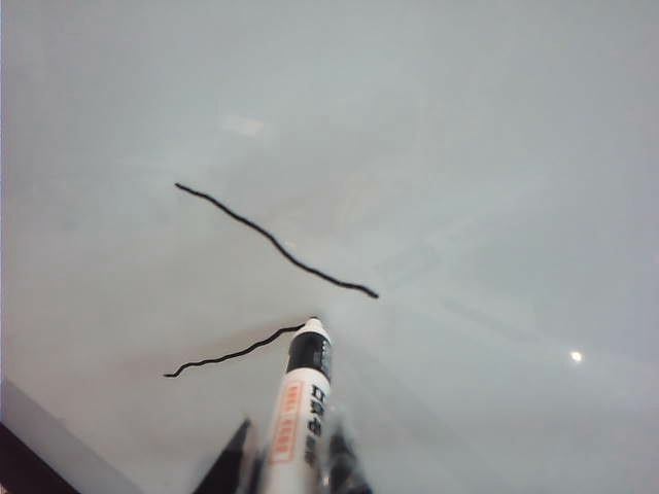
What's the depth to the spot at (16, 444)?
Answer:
Approx. 47.8 centimeters
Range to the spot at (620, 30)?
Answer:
Approx. 15.0 centimeters
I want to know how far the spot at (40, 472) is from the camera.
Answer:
Approx. 45.6 centimeters
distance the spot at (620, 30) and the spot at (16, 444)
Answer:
Approx. 59.7 centimeters
